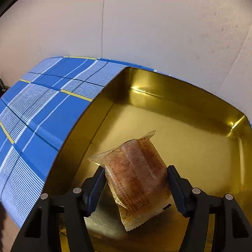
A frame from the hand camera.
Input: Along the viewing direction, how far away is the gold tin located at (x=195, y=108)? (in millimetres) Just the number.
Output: 216
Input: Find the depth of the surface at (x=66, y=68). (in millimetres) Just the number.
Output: 307
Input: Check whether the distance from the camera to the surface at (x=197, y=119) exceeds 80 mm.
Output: Yes.
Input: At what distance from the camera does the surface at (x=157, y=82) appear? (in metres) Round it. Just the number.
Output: 0.21
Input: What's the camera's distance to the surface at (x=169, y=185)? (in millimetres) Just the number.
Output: 94
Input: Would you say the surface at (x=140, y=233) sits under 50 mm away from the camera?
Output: No.
